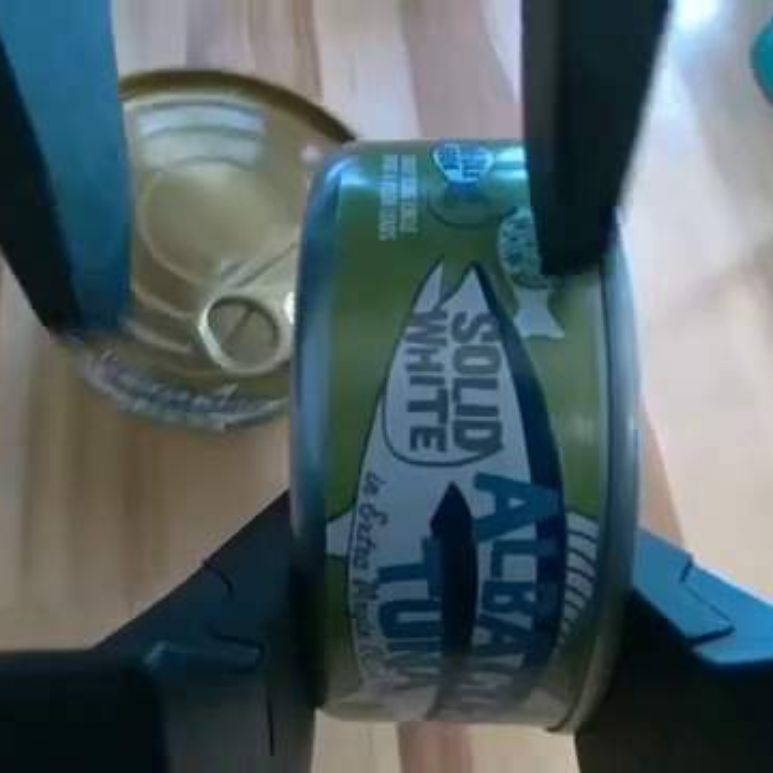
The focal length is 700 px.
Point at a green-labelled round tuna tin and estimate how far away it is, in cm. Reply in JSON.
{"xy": [467, 458], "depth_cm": 6.6}
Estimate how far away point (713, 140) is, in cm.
27.0
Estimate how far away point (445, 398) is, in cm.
6.7
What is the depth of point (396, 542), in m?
0.068
